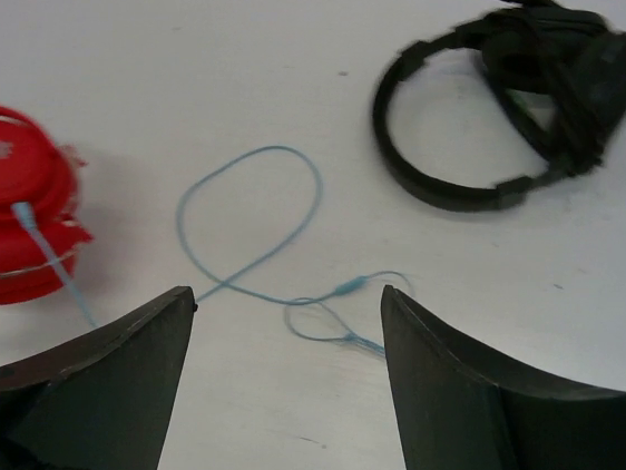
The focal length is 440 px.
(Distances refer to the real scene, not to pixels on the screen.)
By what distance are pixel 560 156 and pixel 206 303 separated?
0.979 ft

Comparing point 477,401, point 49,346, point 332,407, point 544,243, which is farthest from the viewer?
point 49,346

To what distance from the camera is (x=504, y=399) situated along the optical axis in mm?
63

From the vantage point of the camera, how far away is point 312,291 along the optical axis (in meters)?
0.34

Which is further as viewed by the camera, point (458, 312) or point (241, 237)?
point (241, 237)

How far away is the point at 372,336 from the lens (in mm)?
321

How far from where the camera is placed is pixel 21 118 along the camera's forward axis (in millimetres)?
277

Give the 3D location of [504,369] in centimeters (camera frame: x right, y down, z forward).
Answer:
(3.6, 2.5, 8.2)

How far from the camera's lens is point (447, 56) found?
0.42 meters

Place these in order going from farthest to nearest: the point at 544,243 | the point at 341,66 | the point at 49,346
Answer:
the point at 341,66
the point at 49,346
the point at 544,243

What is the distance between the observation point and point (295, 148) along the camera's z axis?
0.40 metres

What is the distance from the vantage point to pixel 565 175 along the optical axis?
1.048 feet

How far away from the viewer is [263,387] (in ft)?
1.04

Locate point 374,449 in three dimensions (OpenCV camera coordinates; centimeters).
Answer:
(4.2, 14.5, 28.9)

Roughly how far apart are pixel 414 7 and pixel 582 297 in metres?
0.32

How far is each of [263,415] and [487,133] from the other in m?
0.29

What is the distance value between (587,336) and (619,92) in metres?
0.17

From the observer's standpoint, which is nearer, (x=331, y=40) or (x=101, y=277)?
(x=101, y=277)

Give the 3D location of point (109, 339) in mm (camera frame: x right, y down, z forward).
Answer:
(-44, 23, 93)

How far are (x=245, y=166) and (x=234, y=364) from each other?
17.8 centimetres

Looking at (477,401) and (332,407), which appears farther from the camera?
(332,407)

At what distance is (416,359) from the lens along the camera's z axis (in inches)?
4.23

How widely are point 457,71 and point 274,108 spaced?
17.3 cm
